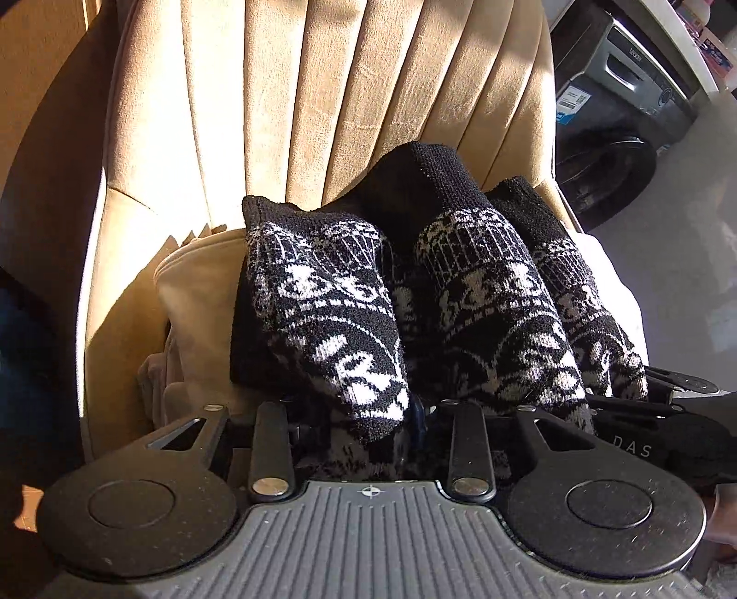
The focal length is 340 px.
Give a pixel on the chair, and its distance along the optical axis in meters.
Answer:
[323, 115], 0.292 meters

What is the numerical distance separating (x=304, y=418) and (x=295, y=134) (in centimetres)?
28.7

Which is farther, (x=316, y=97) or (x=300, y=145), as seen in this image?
(x=300, y=145)

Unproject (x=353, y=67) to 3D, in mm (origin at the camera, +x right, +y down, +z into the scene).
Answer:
(-15, -211, 255)

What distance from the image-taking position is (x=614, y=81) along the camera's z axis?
34.9 centimetres

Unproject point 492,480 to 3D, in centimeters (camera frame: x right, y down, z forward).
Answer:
(2.6, 3.7, 6.2)

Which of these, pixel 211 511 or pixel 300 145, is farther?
pixel 300 145

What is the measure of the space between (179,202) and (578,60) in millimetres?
531

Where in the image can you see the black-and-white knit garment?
[332,314]

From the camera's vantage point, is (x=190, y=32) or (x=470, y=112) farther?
(x=470, y=112)

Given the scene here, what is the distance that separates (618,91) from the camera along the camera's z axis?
36.9cm

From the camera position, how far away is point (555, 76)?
0.371 m

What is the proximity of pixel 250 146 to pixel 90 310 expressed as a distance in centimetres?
19.9

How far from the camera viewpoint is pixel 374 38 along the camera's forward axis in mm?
233

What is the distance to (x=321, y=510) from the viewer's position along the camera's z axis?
0.054 metres

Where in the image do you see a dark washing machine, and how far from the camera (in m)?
(622, 115), 0.437 m

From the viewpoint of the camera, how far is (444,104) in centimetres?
31.2

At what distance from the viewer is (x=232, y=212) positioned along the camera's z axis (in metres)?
0.323

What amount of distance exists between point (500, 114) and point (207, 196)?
0.317 metres

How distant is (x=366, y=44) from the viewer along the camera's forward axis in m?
0.237
